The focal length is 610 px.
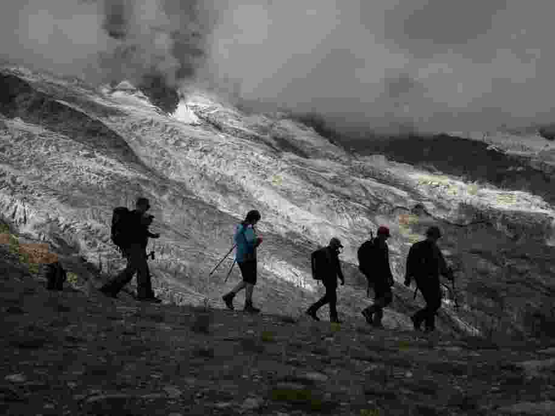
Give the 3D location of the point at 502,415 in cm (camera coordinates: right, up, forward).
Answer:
(236, -217, 638)

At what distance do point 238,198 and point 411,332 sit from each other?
4927 cm

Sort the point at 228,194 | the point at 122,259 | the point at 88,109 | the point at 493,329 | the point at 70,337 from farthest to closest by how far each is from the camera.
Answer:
the point at 88,109 > the point at 228,194 > the point at 493,329 > the point at 122,259 > the point at 70,337

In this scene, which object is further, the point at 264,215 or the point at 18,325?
the point at 264,215

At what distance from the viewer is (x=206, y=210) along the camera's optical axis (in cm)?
4911

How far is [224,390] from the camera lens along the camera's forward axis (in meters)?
6.99

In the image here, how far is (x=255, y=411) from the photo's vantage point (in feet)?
20.7

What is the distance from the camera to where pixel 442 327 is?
144 ft

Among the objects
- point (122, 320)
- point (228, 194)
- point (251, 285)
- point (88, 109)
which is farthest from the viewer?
point (88, 109)

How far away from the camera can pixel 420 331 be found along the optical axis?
45.1 ft

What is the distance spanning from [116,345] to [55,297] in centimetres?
488

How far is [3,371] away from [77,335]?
91.6 inches

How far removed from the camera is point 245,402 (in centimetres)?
655

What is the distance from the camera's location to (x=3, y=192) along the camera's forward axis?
39.1 metres

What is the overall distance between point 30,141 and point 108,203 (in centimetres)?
1175

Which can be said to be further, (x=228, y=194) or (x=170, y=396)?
(x=228, y=194)

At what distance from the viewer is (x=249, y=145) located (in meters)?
79.2

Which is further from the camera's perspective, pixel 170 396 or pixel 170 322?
pixel 170 322

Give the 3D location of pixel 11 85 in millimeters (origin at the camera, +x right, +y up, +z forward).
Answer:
(-33553, 15468, 77566)

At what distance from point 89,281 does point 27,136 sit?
26.2 meters

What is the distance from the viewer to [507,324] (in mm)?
54379

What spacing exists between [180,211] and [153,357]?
39.9 m

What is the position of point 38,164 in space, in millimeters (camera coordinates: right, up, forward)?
(-17912, 3244, 46042)
